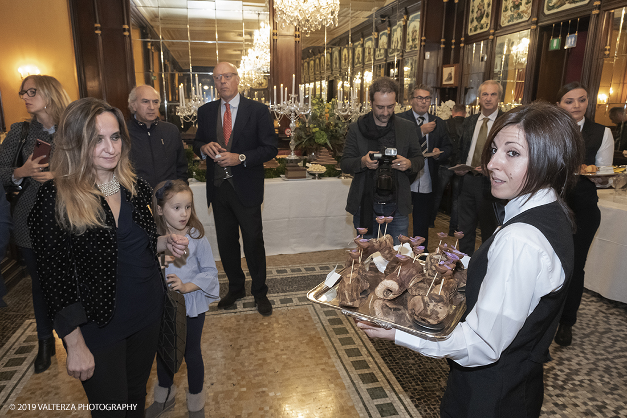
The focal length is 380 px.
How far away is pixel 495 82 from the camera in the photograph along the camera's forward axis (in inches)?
138

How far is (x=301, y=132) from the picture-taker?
4402 mm

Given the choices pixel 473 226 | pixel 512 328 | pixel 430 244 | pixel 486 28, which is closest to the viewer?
pixel 512 328

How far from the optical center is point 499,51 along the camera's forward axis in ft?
20.8

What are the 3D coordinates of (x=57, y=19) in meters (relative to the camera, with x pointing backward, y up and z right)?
(-5.78, 2.87, -3.87)

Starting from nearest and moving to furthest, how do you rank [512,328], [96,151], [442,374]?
[512,328] < [96,151] < [442,374]

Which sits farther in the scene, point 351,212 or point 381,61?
point 381,61

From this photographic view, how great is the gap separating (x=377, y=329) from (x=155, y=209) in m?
1.28

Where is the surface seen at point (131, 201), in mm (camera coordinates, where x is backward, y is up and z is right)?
(-1389, 27, -661)

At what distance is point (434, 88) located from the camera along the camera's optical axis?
7.64m

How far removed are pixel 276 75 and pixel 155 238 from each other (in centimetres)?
605

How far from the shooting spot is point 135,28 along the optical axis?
646cm

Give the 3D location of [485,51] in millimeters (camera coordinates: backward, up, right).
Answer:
(-6586, 2726, 2977)

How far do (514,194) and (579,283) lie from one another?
2174 millimetres

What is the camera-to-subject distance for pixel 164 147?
2.97 meters

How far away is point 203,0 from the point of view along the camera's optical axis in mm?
6664

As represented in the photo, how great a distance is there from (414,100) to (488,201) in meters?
1.38

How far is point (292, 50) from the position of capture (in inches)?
273

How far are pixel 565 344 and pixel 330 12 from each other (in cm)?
447

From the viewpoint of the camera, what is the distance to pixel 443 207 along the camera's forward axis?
6.34 metres

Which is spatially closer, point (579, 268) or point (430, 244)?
point (579, 268)

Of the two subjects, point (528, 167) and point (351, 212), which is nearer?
point (528, 167)

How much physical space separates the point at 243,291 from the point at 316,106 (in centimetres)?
223
